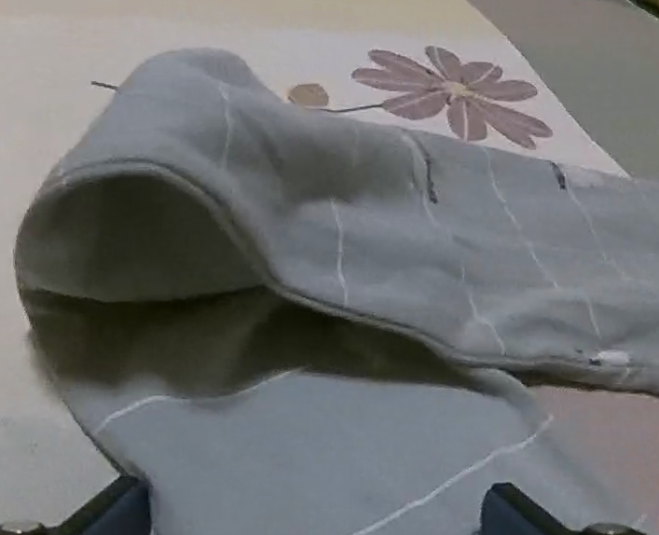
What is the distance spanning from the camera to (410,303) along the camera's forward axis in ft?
0.638

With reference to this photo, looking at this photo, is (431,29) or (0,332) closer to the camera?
(0,332)

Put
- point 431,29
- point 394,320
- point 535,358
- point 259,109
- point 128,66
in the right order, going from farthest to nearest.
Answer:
point 431,29 → point 128,66 → point 535,358 → point 394,320 → point 259,109

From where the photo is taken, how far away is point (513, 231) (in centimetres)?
26.2

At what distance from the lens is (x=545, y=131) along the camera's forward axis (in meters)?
0.347

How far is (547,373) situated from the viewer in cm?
21.4

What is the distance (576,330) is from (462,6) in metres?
0.313

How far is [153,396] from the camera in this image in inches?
6.59

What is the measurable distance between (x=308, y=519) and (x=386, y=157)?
0.109 meters

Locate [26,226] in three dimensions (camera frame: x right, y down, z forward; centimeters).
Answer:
(-6.4, -0.9, 13.6)

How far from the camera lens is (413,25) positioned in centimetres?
40.9

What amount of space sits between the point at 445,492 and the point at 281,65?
0.747 ft

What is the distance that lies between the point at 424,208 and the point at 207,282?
9.0 cm

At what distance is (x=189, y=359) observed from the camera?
0.177 m

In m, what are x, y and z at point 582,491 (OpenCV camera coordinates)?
(0.072, 0.062, 0.180)

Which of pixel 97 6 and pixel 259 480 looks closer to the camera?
pixel 259 480

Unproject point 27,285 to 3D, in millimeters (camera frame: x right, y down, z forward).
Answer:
(-72, 3, 154)

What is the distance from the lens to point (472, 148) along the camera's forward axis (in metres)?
0.284

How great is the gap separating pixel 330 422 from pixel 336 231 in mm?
51

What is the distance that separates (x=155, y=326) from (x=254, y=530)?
0.060 m

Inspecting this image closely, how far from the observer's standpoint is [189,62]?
0.155 m

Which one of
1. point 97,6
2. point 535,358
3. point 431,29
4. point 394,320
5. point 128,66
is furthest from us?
point 431,29

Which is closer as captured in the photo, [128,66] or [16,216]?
[16,216]
